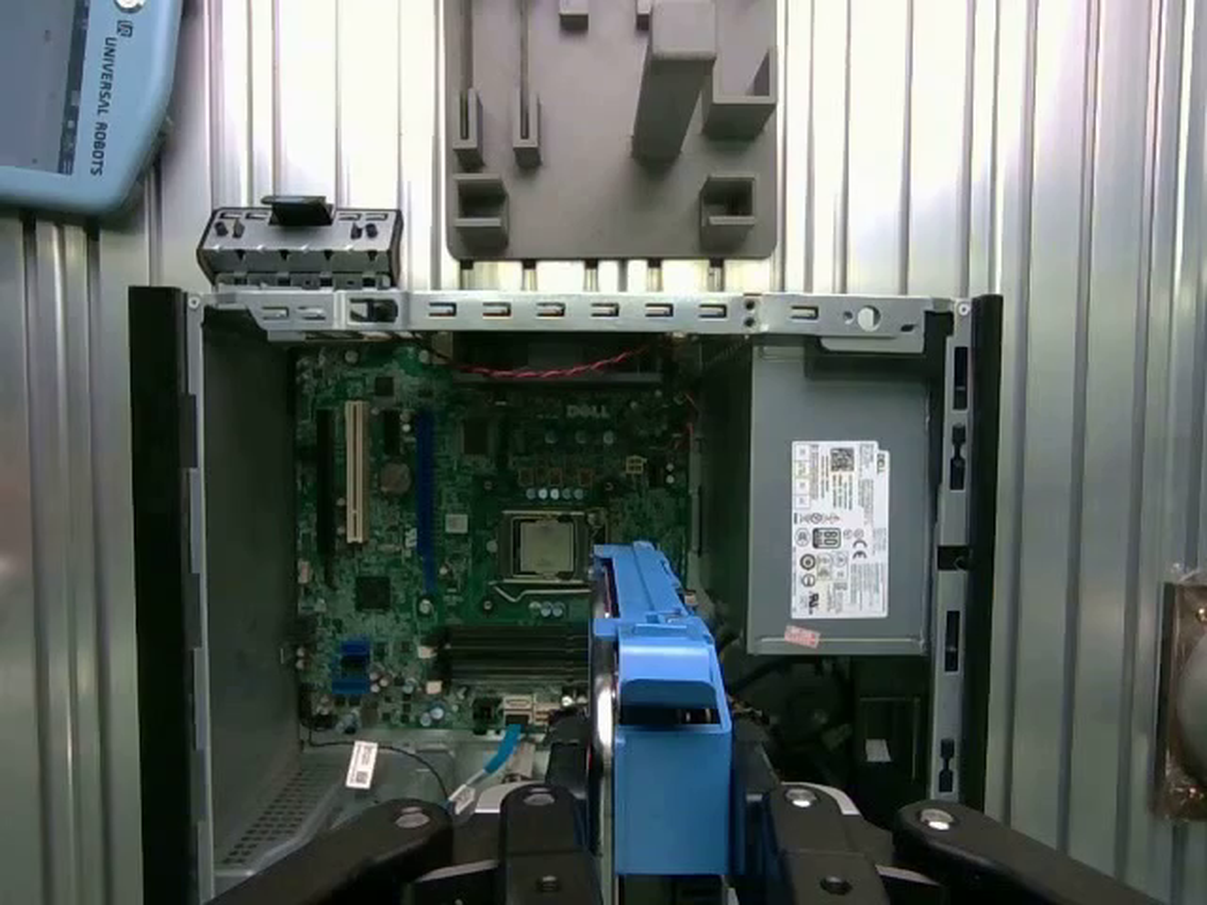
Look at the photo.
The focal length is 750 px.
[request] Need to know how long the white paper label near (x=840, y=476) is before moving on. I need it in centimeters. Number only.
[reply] 7.6
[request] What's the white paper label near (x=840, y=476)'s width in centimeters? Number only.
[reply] 4.1
